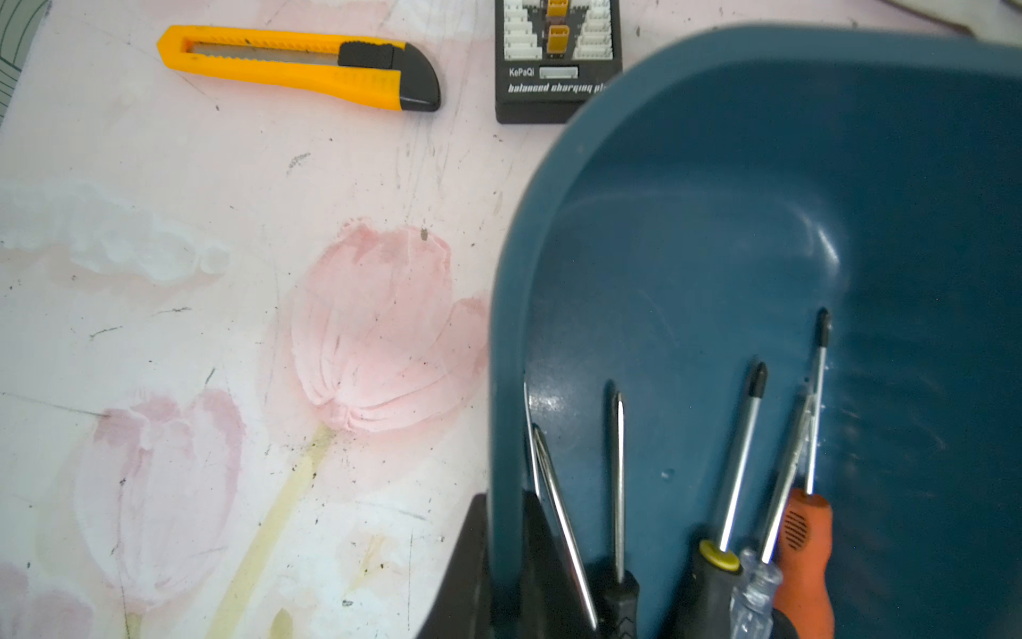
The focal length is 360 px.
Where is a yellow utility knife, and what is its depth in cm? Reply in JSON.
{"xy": [374, 72], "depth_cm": 19.2}
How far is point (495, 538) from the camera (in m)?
0.07
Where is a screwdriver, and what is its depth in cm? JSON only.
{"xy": [804, 602], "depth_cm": 15.0}
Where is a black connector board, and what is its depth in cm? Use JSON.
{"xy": [559, 38], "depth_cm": 19.0}
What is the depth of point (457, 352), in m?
0.19
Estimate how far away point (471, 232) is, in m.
0.20
